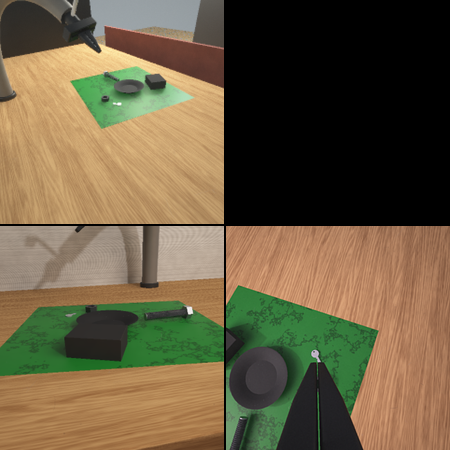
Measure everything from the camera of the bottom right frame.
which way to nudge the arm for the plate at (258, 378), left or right left
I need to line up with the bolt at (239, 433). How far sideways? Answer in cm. 17.3 left
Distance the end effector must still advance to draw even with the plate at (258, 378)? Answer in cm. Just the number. 15.2
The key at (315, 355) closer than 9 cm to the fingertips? No.
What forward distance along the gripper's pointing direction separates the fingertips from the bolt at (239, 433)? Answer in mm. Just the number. 53
